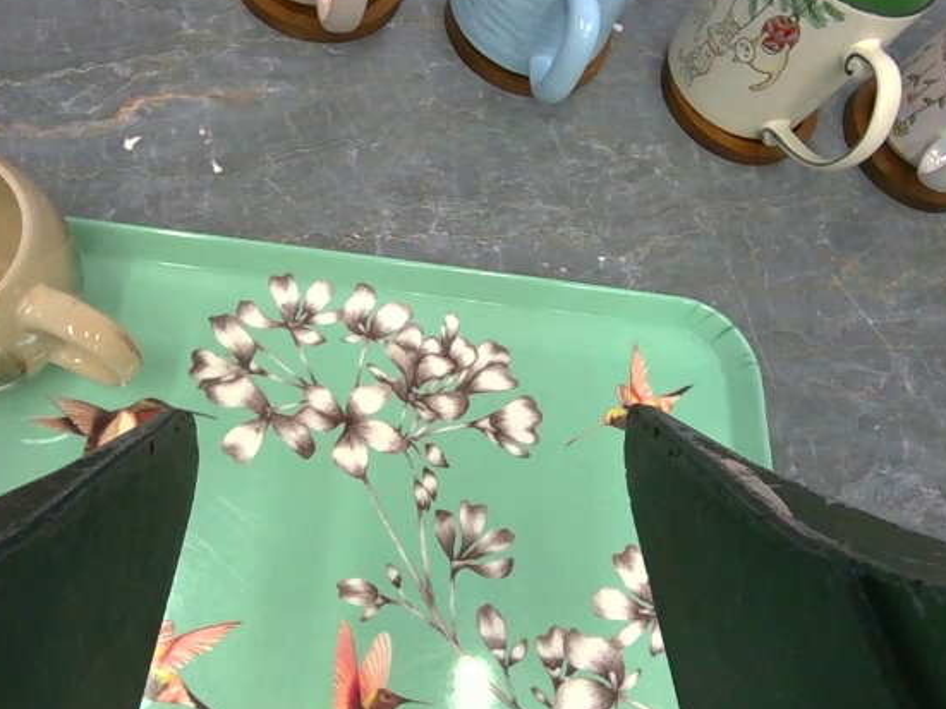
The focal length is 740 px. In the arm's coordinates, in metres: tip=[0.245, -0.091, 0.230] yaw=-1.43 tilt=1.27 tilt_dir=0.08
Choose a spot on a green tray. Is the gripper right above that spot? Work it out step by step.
Green tray: at (291, 546)
Spot straight below the gripper: (321, 545)
Offset right in the image ~ -0.014 m
Offset up in the image ~ -0.001 m
Image right, in the arm's axes = (cos(yaw), sin(yaw)) = (cos(-1.43), sin(-1.43)) = (0.140, -0.990)
Image up, in the arm's axes = (-sin(yaw), cos(yaw)) = (0.990, 0.140)
Move = offset right * image right + offset up * image up = -0.014 * (0.140, -0.990) + (-0.001) * (0.990, 0.140) = (-0.003, 0.014) m
Goal = tip + move = (0.245, -0.091) + (-0.003, 0.014) = (0.242, -0.077) m
Length of the move = sqrt((-0.003)**2 + 0.014**2) = 0.014 m
Lined up (within 0.02 m)? 0.014 < 0.02, so yes
